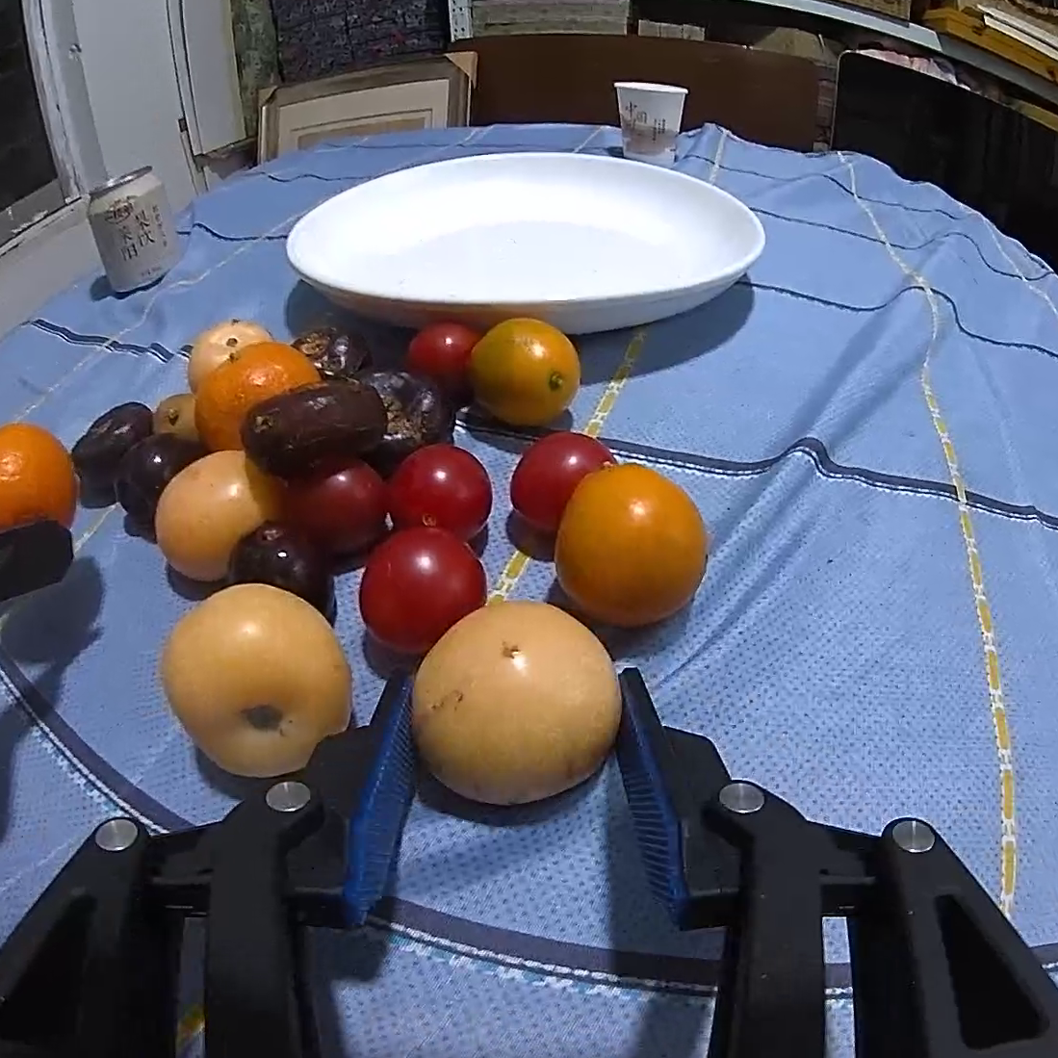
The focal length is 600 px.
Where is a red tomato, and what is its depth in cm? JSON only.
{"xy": [425, 577], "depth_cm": 13.3}
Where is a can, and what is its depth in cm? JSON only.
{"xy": [137, 242], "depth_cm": 32.8}
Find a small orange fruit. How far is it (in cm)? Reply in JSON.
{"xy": [270, 368], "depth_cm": 17.7}
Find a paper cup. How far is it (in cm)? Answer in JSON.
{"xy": [650, 107], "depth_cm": 45.1}
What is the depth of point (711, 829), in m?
0.071
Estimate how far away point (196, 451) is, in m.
0.181
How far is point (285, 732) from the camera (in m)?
0.110
